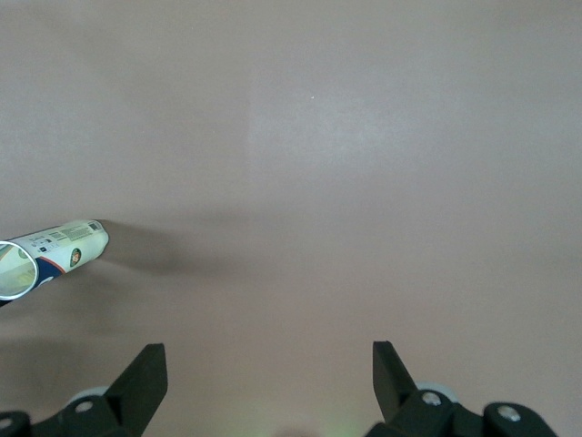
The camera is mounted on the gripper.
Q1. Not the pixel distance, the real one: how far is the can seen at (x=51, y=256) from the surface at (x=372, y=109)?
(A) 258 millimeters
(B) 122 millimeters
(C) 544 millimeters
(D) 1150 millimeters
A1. C

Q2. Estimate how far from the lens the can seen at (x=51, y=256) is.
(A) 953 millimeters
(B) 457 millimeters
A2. B

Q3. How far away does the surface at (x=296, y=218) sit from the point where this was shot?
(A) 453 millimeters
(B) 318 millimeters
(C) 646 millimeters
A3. C

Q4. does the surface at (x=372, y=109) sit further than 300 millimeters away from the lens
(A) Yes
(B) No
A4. A

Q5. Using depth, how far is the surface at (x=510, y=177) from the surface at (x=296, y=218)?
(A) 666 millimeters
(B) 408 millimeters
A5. B

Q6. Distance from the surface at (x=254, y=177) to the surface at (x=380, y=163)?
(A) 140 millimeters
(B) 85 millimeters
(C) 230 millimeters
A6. C

